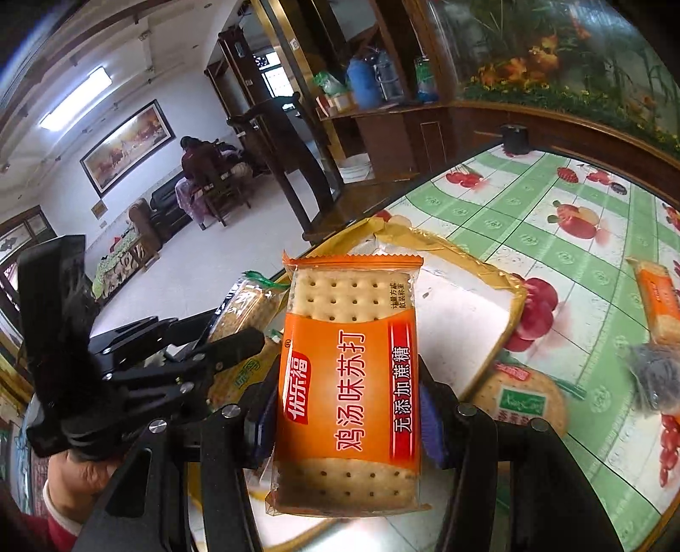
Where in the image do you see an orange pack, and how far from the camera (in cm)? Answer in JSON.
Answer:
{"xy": [349, 382], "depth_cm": 9.4}

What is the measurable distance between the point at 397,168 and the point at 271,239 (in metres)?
1.185

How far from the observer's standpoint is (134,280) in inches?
119.31

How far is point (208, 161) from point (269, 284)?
3.029m

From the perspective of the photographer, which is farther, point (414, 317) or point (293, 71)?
point (293, 71)

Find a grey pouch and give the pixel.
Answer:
(655,378)

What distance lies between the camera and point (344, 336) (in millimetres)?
104

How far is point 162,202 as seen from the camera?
3284 millimetres

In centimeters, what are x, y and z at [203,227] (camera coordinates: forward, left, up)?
(300.1, 187.6, 85.9)

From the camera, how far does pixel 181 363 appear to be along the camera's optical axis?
0.116 m

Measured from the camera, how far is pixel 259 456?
6.7 centimetres

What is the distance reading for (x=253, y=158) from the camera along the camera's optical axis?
3.434 meters

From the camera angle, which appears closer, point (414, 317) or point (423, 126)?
point (414, 317)

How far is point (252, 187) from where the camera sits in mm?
3369

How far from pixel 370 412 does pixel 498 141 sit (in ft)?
1.986

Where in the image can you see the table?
(595,263)

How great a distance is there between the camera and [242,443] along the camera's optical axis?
6.8 cm

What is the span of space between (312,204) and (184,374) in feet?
7.650

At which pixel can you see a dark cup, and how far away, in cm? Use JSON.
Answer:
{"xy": [514, 138], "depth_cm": 36.8}

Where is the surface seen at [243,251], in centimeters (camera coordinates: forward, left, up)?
(214.2, 90.0, 36.2)

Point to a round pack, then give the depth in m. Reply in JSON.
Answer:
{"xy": [519, 399], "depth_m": 0.132}
